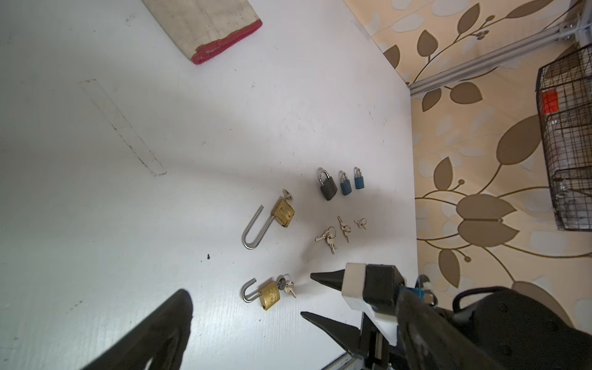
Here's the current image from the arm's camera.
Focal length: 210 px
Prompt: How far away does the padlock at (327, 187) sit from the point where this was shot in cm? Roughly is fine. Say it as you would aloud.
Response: thirty-seven centimetres

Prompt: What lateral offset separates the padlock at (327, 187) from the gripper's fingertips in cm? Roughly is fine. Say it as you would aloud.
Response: right six centimetres

